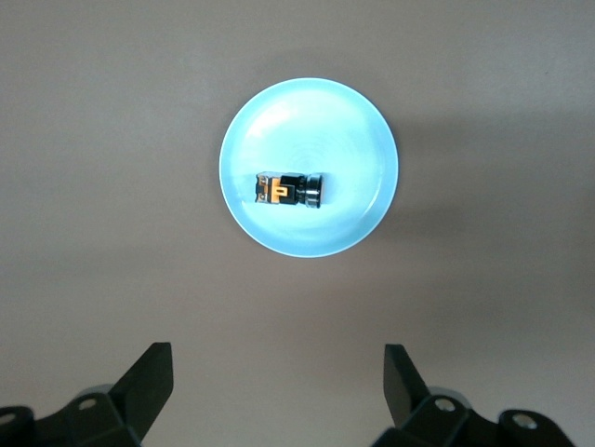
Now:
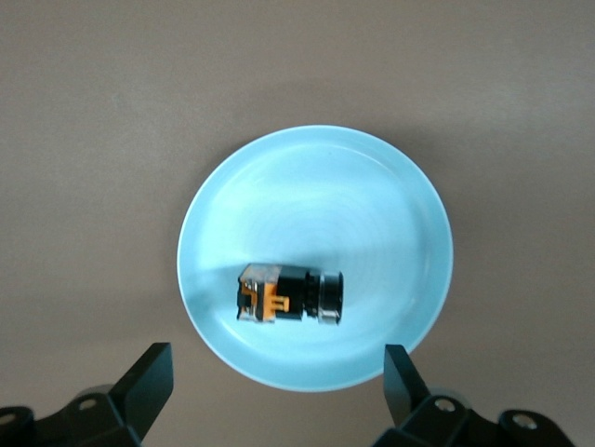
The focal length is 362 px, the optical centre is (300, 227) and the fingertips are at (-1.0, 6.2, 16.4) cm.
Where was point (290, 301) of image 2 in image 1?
[288, 190]
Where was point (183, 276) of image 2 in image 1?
[223, 177]
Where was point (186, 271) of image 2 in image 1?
[225, 175]
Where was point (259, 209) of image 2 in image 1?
[271, 134]
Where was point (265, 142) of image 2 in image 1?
[276, 88]
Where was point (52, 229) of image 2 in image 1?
[142, 147]
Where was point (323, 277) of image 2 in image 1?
[309, 178]
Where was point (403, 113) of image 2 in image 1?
[368, 71]
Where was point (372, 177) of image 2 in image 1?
[346, 114]
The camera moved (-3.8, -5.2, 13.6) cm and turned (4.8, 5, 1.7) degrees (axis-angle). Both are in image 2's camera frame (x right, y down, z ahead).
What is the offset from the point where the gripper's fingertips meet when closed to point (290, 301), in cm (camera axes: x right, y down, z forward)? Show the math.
Same point in image 1: (288, 190)
Lens distortion: small
Without the rotation = (288, 190) rotated by (-4.8, -5, -1.7) degrees = (256, 221)
Shift in y = 221 − 301 = -80 px
Pixels from centre = 221 − 227 = -6 px
Depth = (focal length × move down − pixels from centre × move ahead) / shift = (362 × (-5.2) − (-6) × 13.6) / (-80) = (-1882.4 − (-81.6)) / (-80) = -1800.8 / (-80) = 22.5 cm
Right of the camera = (x − centre x) × depth / focal length = (290 − 300) × 22.5 / 362 = -0.6 cm
Down from the camera = (y − centre y) × depth / focal length = (301 − 227) × 22.5 / 362 = 4.6 cm
From the fingertips = (right, down, depth) − fingertips = (-0.6, 4.6, 22.5) − (-1.0, 6.2, 16.4) = (0.4, -1.6, 6.1) cm
Between the fingers? no
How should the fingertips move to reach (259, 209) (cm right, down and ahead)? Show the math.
Same point in image 1: (271, 134)
Lens distortion: small
Without the rotation = (271, 134) rotated by (-4.8, -5, -1.7) degrees = (237, 166)
Shift in y = 166 − 209 = -43 px
Pixels from centre = 166 − 227 = -61 px
Depth = (focal length × move down − pixels from centre × move ahead) / shift = (362 × (-5.2) − (-61) × 13.6) / (-43) = (-1882.4 − (-829.6)) / (-43) = -1052.8 / (-43) = 24.5 cm
Right of the camera = (x − centre x) × depth / focal length = (259 − 300) × 24.5 / 362 = -2.8 cm
Down from the camera = (y − centre y) × depth / focal length = (209 − 227) × 24.5 / 362 = -1.2 cm
From the fingertips = (right, down, depth) − fingertips = (-2.8, -1.2, 24.5) − (-1.0, 6.2, 16.4) = (-1.8, -7.4, 8.1) cm
Between the fingers? no
